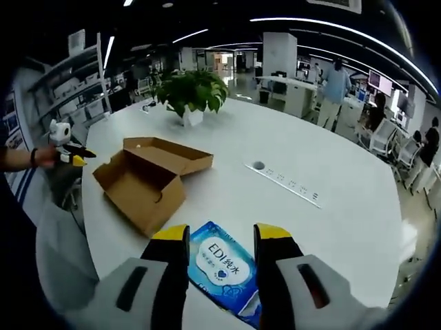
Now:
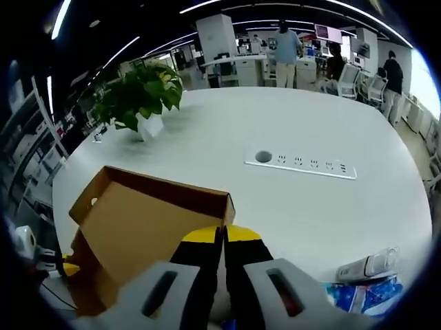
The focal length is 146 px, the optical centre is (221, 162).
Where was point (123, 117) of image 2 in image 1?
[175, 104]
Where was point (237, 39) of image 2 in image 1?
[298, 61]
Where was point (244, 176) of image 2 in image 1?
[238, 172]
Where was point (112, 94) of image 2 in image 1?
[171, 85]
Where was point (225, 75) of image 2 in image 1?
[276, 93]
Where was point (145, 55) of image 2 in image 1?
[209, 47]
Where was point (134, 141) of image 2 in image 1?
[176, 123]
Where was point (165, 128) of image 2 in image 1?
[202, 123]
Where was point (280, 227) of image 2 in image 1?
[242, 209]
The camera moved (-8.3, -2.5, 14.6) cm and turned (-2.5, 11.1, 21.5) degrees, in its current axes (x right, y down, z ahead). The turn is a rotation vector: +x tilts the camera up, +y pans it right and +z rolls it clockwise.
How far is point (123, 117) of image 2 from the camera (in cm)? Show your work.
Same point in image 1: (175, 104)
Lens distortion: too large to triangulate
Depth by eye ≈ 38.8 cm
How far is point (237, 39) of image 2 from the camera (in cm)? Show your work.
Same point in image 1: (298, 61)
Lens distortion: too large to triangulate
Depth by eye ≈ 360.6 cm
